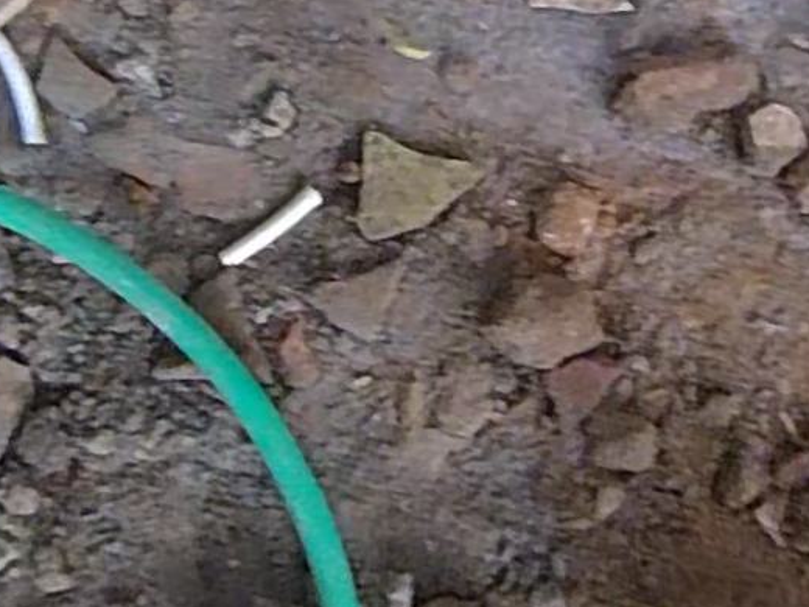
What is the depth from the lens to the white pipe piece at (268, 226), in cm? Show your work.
Edges: (223, 266), (319, 191)
Physical size parallel to the image plane: about 7.0 cm
Size in pixels = sqrt((319 - 223)^2 + (266 - 191)^2) = 122 px
Focal length: about 970 px
Depth = focal length * physical size / size in pixels = 970 * 7.0 / 122 = 55.7 cm
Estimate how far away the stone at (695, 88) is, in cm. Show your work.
Edges: (613, 104), (760, 83)
Physical size parallel to the image plane: about 8.7 cm
Size in pixels = sqrt((760 - 613)^2 + (104 - 83)^2) = 148 px
Depth = focal length * physical size / size in pixels = 970 * 8.7 / 148 = 57.0 cm
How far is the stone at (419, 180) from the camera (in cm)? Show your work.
Edges: (359, 176), (483, 175)
Physical size parallel to the image plane: about 7.1 cm
Size in pixels = sqrt((483 - 359)^2 + (176 - 175)^2) = 124 px
Depth = focal length * physical size / size in pixels = 970 * 7.1 / 124 = 55.5 cm
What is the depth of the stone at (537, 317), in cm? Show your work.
Edges: (485, 331), (603, 331)
Physical size parallel to the image plane: about 6.4 cm
Size in pixels = 603 - 485 = 118 px
Depth = focal length * physical size / size in pixels = 970 * 6.4 / 118 = 52.6 cm
